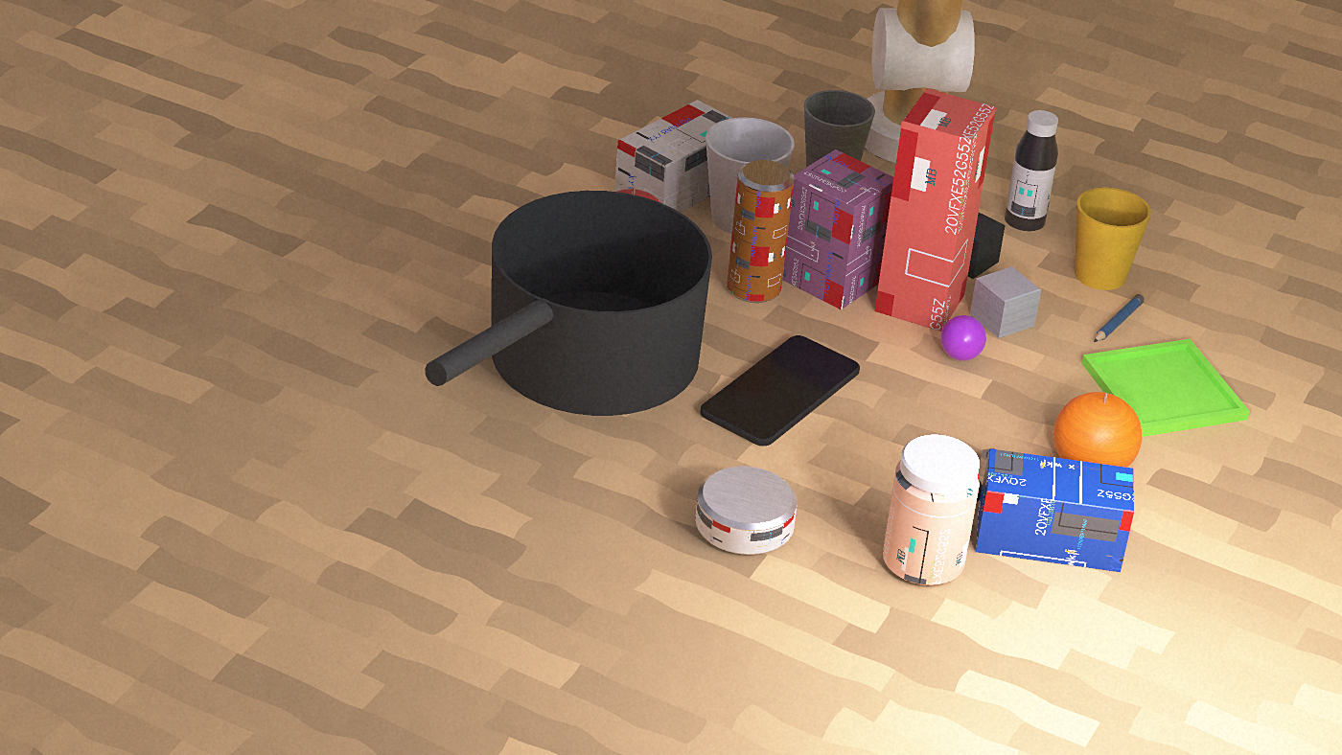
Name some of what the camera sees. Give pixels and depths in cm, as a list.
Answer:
- phone [779,390]: 237.7 cm
- bottle [1032,173]: 259.9 cm

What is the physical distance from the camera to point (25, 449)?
7.364ft

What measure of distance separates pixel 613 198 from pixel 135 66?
0.65 metres

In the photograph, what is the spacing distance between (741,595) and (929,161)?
0.48 metres

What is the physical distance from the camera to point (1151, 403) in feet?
7.91

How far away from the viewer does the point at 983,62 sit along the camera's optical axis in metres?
2.91

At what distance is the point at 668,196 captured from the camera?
2.59 meters

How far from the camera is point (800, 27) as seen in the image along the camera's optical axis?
2951mm

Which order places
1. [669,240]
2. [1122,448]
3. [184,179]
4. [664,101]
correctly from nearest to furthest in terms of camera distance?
[1122,448], [669,240], [184,179], [664,101]

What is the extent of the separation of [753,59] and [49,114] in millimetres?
765

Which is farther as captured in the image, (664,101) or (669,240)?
(664,101)

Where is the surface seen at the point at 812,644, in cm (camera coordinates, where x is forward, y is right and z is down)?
(211.5, 11.5, 21.7)

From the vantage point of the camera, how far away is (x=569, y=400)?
233.2cm

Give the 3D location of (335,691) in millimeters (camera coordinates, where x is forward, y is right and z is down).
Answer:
(2032, -263, 246)

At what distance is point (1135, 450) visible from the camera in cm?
228.9

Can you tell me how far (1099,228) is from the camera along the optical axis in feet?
8.24

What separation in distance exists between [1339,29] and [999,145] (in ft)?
1.75

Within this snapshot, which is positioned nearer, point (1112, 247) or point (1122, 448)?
point (1122, 448)
